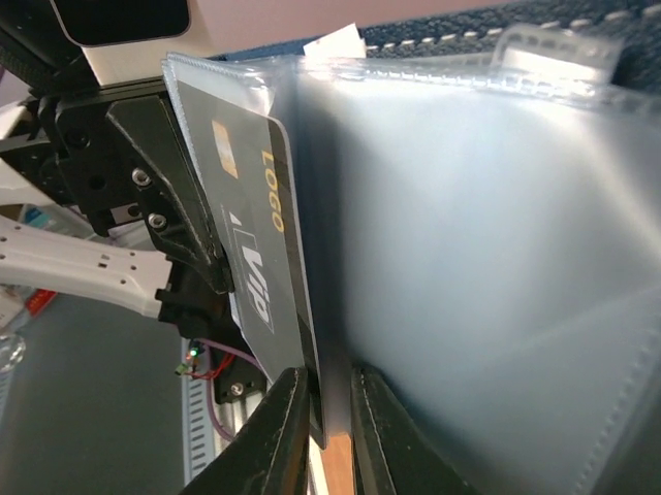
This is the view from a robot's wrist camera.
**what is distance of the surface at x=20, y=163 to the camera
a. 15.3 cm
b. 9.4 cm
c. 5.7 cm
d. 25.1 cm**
d

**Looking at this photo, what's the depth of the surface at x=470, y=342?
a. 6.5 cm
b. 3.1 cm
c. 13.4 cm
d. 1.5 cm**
a

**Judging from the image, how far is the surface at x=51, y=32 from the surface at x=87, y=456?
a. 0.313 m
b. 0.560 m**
b

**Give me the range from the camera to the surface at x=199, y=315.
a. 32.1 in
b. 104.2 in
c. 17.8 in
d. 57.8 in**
c

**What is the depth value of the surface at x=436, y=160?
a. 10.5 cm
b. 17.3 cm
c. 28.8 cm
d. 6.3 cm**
d

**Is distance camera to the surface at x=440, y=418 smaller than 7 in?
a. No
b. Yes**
b

